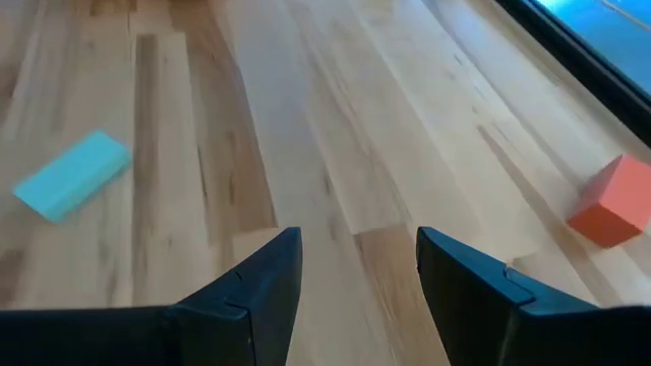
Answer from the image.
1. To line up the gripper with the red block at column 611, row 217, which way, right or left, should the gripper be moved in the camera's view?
right
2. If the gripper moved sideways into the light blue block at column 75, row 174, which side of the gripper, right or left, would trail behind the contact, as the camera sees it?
right
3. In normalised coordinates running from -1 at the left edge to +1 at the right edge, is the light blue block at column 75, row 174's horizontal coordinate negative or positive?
negative
